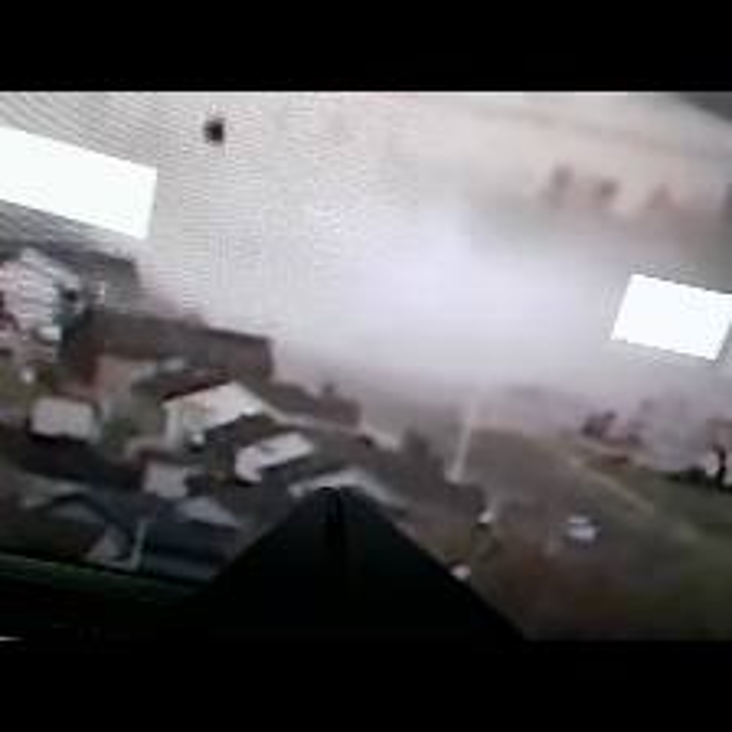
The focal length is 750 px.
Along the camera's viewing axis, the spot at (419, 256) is 314 millimeters out.
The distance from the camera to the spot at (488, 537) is 365 millimeters.
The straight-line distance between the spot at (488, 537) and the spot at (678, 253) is 154 millimeters.
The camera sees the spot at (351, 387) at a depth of 335 millimeters.
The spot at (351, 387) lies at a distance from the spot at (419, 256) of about 65 millimeters.
